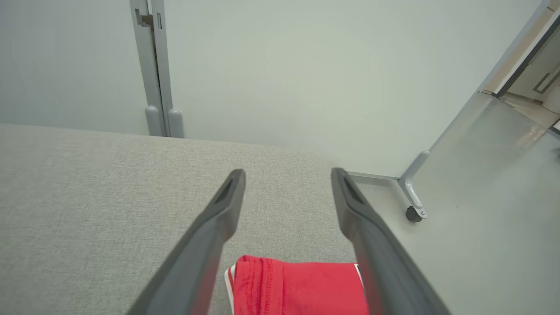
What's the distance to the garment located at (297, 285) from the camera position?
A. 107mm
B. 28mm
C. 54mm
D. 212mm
D.
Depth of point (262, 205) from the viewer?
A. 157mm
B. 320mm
B.
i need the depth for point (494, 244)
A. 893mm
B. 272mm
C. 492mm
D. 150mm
A.
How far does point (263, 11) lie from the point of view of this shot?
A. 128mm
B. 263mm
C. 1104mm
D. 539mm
D.
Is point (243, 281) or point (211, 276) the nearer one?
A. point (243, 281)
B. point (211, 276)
B.
